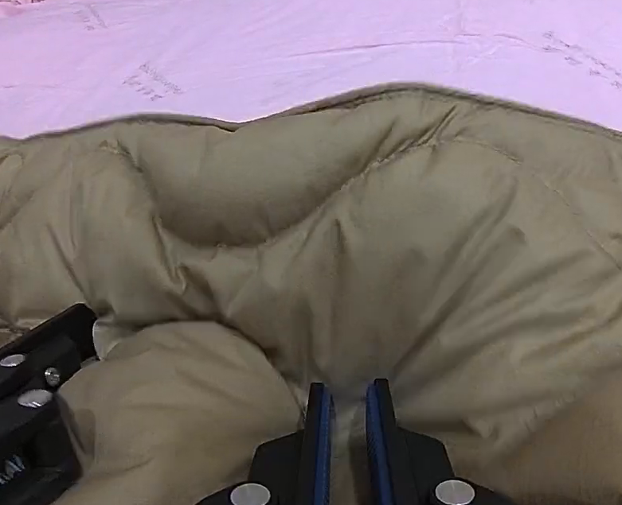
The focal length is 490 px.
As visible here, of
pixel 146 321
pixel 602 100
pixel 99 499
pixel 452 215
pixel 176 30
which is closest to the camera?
pixel 99 499

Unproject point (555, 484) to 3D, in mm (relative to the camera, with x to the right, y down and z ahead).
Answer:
(48, 46, 81)

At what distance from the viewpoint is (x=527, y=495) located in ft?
0.27

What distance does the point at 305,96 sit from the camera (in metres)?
0.31

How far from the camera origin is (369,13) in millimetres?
374

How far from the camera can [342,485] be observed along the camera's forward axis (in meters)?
0.09

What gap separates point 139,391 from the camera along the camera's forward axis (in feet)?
0.35

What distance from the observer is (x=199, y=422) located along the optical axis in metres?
0.10

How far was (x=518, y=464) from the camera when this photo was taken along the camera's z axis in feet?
0.29

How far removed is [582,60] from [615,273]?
0.798ft

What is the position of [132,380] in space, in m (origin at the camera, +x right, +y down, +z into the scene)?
(-0.044, 0.030, 0.110)

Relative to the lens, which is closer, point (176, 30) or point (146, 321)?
point (146, 321)

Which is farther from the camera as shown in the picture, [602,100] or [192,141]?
[602,100]

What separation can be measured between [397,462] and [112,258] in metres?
0.10

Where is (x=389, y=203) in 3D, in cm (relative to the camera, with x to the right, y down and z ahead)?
(1.8, -1.1, 11.2)

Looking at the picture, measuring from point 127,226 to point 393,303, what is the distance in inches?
3.15

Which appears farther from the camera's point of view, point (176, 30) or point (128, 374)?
point (176, 30)

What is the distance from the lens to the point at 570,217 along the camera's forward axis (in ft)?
0.37

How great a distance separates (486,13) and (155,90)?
0.27 metres

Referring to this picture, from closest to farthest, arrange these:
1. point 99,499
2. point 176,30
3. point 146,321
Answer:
point 99,499 → point 146,321 → point 176,30

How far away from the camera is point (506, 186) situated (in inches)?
4.41

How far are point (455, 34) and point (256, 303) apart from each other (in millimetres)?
294

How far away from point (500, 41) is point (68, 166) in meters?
0.29
